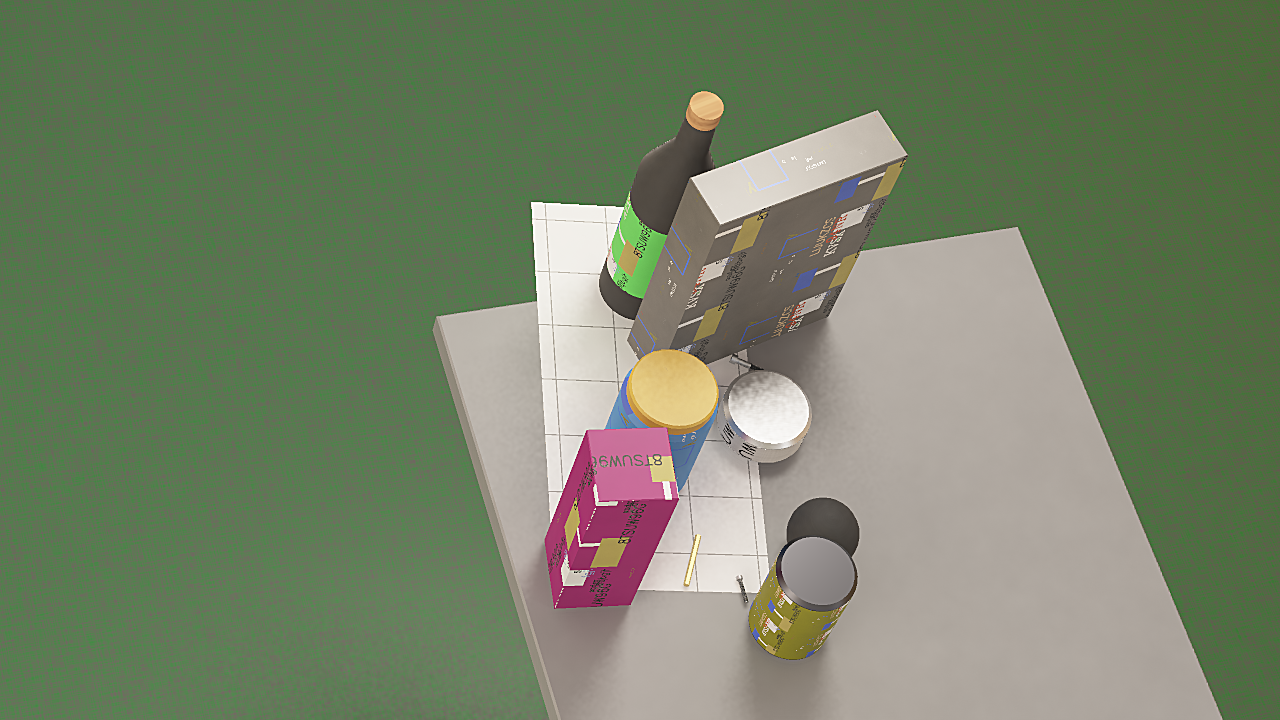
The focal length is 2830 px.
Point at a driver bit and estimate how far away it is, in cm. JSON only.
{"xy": [692, 560], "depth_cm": 257.0}
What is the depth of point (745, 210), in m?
2.442
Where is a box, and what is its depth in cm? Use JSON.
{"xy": [767, 241], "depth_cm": 251.0}
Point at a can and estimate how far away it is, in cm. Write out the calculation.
Pixel: (764, 416)
Endpoints: (743, 457), (784, 375)
Apparent size = √((784 − 743)² + (457 − 375)²) = 92 px
Physical size ≈ 9.0 cm
Depth = focal length × physical size ÷ apparent size = 2830 × 9.0 ÷ 92 = 276.8 cm
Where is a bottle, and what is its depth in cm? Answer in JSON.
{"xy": [657, 205], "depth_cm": 253.8}
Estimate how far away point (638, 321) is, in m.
2.643
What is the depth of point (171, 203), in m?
3.538
